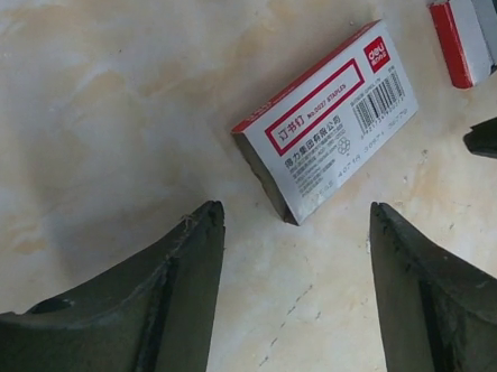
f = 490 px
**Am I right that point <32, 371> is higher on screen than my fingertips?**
no

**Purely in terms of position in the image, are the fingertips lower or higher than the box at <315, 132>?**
lower

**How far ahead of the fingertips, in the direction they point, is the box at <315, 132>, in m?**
0.025 m

